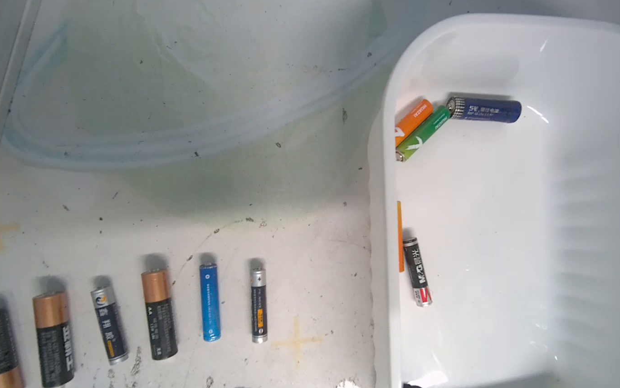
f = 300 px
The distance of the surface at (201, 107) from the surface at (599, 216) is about 0.264 m.
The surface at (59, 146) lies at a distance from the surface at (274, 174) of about 0.123 m.
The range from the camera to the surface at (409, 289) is 0.197 m.
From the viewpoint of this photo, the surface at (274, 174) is 0.197 m away.
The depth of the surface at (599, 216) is 0.188 m.
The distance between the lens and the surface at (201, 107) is 0.195 m.
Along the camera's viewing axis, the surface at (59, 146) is 0.188 m out.
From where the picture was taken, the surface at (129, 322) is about 0.189 m away.
